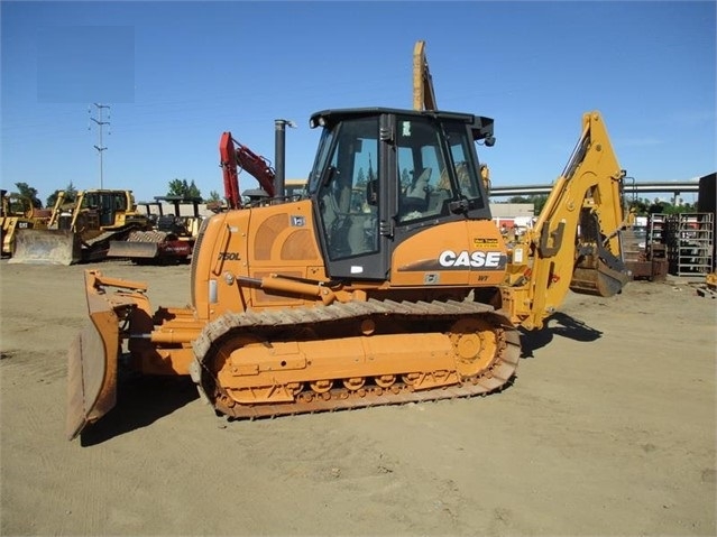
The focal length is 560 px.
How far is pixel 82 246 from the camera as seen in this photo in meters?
19.8

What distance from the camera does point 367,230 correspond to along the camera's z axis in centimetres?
550

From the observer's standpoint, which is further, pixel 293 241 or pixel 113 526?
pixel 293 241

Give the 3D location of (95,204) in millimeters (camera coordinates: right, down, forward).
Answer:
(-10126, -2467, 21734)

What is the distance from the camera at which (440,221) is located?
224 inches

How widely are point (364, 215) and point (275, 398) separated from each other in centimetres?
192

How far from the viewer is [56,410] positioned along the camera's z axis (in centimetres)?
517

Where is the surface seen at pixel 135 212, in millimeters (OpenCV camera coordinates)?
(-8884, -2232, 22422)

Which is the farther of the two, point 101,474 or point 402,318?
point 402,318

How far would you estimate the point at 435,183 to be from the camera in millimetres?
5719

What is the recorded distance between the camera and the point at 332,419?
5.03m

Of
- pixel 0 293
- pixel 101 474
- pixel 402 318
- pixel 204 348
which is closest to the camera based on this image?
pixel 101 474

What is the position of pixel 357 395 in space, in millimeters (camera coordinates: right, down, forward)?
(-11, 1204, 5352)

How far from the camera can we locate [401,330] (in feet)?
18.8

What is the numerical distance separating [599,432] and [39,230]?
66.5ft

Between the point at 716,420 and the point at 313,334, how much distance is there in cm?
371

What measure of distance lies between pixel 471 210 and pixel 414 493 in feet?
9.98

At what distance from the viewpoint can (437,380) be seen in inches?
221

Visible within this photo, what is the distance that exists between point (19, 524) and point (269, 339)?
2.38m

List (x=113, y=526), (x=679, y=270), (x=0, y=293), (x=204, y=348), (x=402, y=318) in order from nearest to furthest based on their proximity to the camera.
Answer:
(x=113, y=526) → (x=204, y=348) → (x=402, y=318) → (x=0, y=293) → (x=679, y=270)

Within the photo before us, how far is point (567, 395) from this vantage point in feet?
18.8

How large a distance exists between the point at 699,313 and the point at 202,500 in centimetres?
1020

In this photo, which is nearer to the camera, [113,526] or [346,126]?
[113,526]
